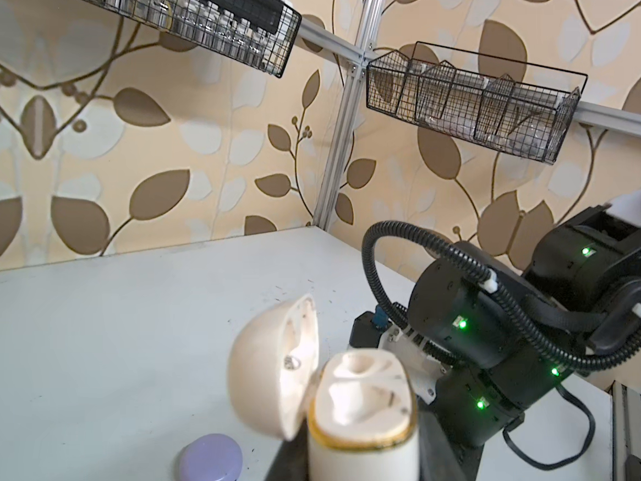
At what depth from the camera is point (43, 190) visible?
553 mm

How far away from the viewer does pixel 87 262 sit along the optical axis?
0.591 meters

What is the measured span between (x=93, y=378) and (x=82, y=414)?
0.043m

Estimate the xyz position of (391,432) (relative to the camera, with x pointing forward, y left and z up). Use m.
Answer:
(0.064, -0.013, -0.031)

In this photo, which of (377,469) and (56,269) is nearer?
(377,469)

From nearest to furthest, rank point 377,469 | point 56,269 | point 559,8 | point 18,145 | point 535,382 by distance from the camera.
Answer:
1. point 377,469
2. point 535,382
3. point 18,145
4. point 56,269
5. point 559,8

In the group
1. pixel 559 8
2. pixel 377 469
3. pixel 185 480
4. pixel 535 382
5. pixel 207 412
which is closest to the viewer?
pixel 377 469

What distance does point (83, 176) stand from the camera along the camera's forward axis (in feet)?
1.910

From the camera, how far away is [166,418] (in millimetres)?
379

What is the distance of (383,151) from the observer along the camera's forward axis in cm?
89.4

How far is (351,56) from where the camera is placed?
84.6cm

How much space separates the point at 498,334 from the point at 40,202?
603 mm

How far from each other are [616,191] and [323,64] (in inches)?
25.03

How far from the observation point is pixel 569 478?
40.4 centimetres

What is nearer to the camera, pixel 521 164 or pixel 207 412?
pixel 207 412

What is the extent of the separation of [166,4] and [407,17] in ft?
1.930

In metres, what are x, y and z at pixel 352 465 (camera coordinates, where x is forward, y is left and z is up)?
(0.062, -0.006, -0.035)

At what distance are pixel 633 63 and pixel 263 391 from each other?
2.564 feet

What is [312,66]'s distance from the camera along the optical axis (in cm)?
80.5

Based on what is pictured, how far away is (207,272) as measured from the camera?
63.9 cm

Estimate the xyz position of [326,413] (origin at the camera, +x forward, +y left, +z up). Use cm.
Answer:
(7.0, -0.2, -3.0)

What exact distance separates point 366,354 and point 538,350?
208 millimetres

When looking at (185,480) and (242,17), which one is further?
(242,17)
